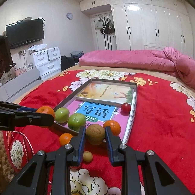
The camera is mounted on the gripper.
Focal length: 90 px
what is distance of the surface at (148, 76) to the camera
A. 11 in
B. 18 in
C. 31 in
D. 6 in
B.
Report the point-to-point distance between the brown kiwi at pixel (95, 134) and the surface at (118, 112).
A. 12 in
B. 7 in
B.
Checking: how far is the brown kiwi at pixel (95, 134) from my camera right now?
A. 4 in
B. 6 in
C. 1 in
D. 2 in
A.
Is the surface at (100, 173) further back in the scene than the surface at (174, 106)?
A. No
B. Yes
A.
Where along the depth axis is the surface at (23, 150), counting from the camera?
A. 2 in
B. 6 in
C. 1 in
D. 3 in
B.
Of the surface at (92, 49) and the surface at (43, 154), which is a longer way from the camera?
A. the surface at (43, 154)
B. the surface at (92, 49)
B.
